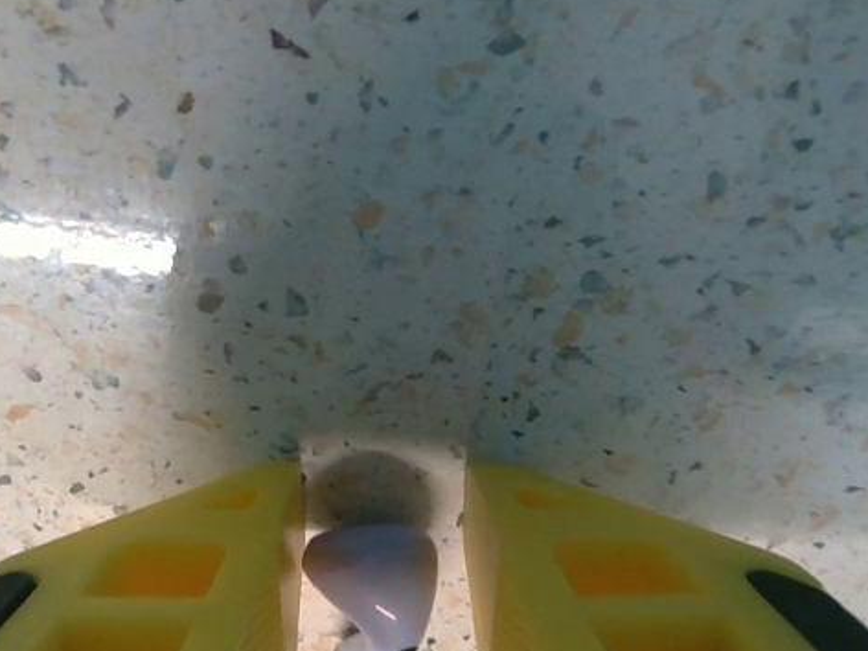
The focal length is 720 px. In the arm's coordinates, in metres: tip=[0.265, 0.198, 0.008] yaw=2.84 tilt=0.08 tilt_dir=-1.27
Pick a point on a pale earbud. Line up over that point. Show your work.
Pale earbud: at (374, 571)
Spot straight below the gripper: (384, 497)
Gap right in the picture ~ -0.001 m
Gap up in the picture ~ -0.003 m
Picture right, in the arm's axes = (cos(yaw), sin(yaw)) = (cos(2.84), sin(2.84)) = (-0.955, 0.297)
Picture up, in the arm's axes = (-sin(yaw), cos(yaw)) = (-0.297, -0.955)
Move = gap right * picture right + gap up * picture up = -0.001 * (-0.955, 0.297) + (-0.003) * (-0.297, -0.955) = (0.002, 0.003) m
New position = tip + move = (0.265, 0.198) + (0.002, 0.003) = (0.267, 0.201) m
Length of the move = sqrt(0.002**2 + 0.003**2) = 0.004 m
Already lined up (within 0.02 m)? 0.004 < 0.02, so yes
